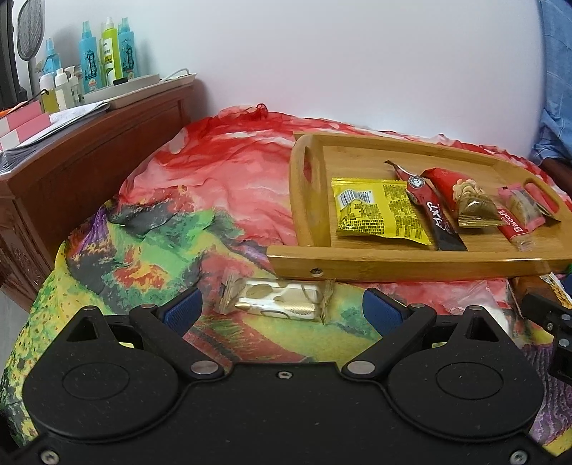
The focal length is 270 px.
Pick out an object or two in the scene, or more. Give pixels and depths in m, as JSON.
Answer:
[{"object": "colourful cloth", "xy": [214, 186], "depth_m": 0.273}, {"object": "gold-and-white wrapped bar", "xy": [275, 302], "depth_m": 0.159}]

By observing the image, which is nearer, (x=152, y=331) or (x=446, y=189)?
(x=152, y=331)

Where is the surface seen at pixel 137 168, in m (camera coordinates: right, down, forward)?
(-0.244, -0.095, 0.390)

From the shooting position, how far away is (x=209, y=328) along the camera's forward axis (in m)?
0.16

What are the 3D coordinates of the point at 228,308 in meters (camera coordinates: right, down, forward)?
(-0.036, 0.054, 0.164)

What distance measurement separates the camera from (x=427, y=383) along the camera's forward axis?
0.160ft

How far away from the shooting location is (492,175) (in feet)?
1.04

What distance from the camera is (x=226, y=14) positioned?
1.581 feet

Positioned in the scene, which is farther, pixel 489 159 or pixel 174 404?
pixel 489 159

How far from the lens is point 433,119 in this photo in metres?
0.55

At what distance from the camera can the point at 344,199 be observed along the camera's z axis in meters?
0.23

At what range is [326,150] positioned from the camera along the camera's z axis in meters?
0.35

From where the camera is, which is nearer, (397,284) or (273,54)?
(397,284)

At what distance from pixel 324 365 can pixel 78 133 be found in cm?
36.8

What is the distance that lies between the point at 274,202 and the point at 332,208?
6.0 centimetres

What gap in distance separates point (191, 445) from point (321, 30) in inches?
26.29

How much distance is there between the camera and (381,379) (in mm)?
58

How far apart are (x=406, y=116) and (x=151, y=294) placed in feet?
2.10
